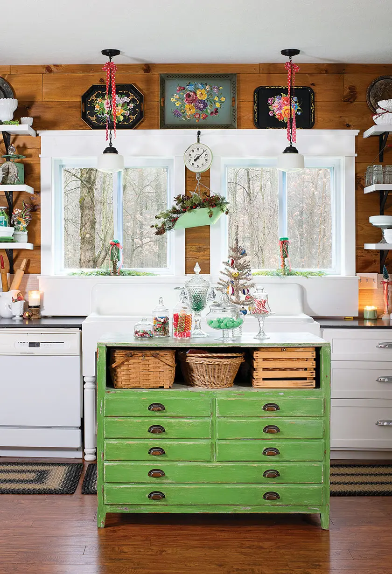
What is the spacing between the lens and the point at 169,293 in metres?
4.27

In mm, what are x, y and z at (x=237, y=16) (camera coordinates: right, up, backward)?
(259, 1680, -3475)

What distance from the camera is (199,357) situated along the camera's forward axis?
279 centimetres

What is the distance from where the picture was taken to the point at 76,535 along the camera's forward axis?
8.95 ft

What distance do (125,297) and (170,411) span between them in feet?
5.43

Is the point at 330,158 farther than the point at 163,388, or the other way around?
the point at 330,158

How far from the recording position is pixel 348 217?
14.2 feet

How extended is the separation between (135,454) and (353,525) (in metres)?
1.17

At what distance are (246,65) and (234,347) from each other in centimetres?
247

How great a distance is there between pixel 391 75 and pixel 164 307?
277 cm

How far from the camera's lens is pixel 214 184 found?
431 cm

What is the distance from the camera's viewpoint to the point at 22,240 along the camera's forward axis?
168 inches

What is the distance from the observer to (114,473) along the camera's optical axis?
9.07 feet

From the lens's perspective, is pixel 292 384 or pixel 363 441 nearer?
pixel 292 384

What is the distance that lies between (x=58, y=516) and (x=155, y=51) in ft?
10.4

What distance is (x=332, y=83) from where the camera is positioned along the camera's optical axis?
4320 mm

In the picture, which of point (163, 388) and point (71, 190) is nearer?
point (163, 388)

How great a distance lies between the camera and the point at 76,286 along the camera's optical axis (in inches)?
169

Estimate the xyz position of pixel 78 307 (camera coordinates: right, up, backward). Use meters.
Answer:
(-0.91, -0.16, -4.32)

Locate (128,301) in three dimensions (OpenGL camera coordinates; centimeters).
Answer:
(-52, -11, -428)

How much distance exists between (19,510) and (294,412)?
1.56 meters
